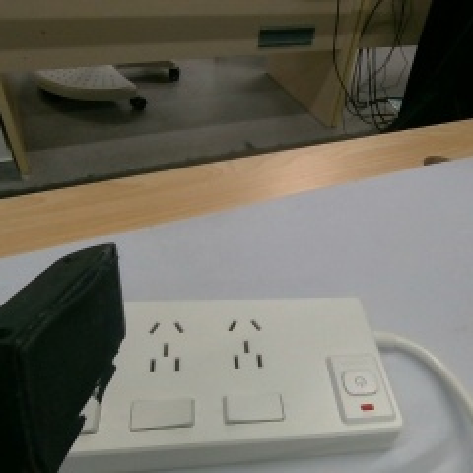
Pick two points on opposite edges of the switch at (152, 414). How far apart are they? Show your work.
Real size ≈ 3.0 cm
Edges: (130, 416), (193, 412)
Apparent size = √((193 - 130)² + (416 - 412)²) = 63 px
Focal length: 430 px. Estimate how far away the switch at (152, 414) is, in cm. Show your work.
Distance = focal length × real size / apparent size = 430 × 3.0 / 63 = 20.5 cm
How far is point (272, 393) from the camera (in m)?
0.220
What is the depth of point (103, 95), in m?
1.651
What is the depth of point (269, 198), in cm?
41.6
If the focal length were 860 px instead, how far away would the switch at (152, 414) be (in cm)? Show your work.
Distance = focal length × real size / apparent size = 860 × 3.0 / 63 = 41.0 cm
